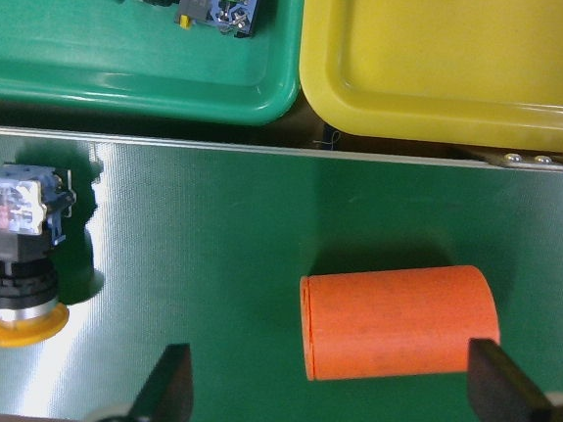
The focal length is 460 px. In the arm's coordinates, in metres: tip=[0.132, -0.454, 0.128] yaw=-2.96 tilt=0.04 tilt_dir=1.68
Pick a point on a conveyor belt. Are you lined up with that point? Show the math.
Conveyor belt: pixel (223, 247)
Where the gripper would land: (321, 312)
Error right in the image ~ -0.045 m
Error up in the image ~ 0.020 m
Image right, in the arm's axes = (cos(yaw), sin(yaw)) = (cos(-2.96), sin(-2.96)) = (-0.984, -0.181)
Image up, in the arm's axes = (-sin(yaw), cos(yaw)) = (0.181, -0.984)
Move = error right * image right + error up * image up = -0.045 * (-0.984, -0.181) + 0.020 * (0.181, -0.984) = (0.048, -0.012) m
New position = tip + move = (0.132, -0.454) + (0.048, -0.012) = (0.180, -0.466) m
Length of the move = sqrt(0.048**2 + (-0.012)**2) = 0.049 m
Lined up (within 0.02 m)? 0.049 >= 0.02, so no
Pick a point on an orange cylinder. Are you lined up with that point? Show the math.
Orange cylinder: pixel (398, 322)
Where the gripper would land: (321, 312)
Error right in the image ~ 0.032 m
Error up in the image ~ -0.004 m
Image right, in the arm's axes = (cos(yaw), sin(yaw)) = (cos(-2.96), sin(-2.96)) = (-0.984, -0.181)
Image up, in the arm's axes = (-sin(yaw), cos(yaw)) = (0.181, -0.984)
Move = error right * image right + error up * image up = 0.032 * (-0.984, -0.181) + (-0.004) * (0.181, -0.984) = (-0.032, -0.002) m
New position = tip + move = (0.132, -0.454) + (-0.032, -0.002) = (0.100, -0.456) m
Length of the move = sqrt((-0.032)**2 + (-0.002)**2) = 0.032 m
Lined up (within 0.02 m)? 0.032 >= 0.02, so no
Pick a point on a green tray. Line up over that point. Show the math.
Green tray: pixel (76, 70)
Where the gripper would land: (321, 312)
Error right in the image ~ -0.136 m
Error up in the image ~ 0.111 m
Image right, in the arm's axes = (cos(yaw), sin(yaw)) = (cos(-2.96), sin(-2.96)) = (-0.984, -0.181)
Image up, in the arm's axes = (-sin(yaw), cos(yaw)) = (0.181, -0.984)
Move = error right * image right + error up * image up = -0.136 * (-0.984, -0.181) + 0.111 * (0.181, -0.984) = (0.154, -0.085) m
New position = tip + move = (0.132, -0.454) + (0.154, -0.085) = (0.286, -0.539) m
Length of the move = sqrt(0.154**2 + (-0.085)**2) = 0.176 m
Already lined up (within 0.02 m)? 0.176 >= 0.02, so no
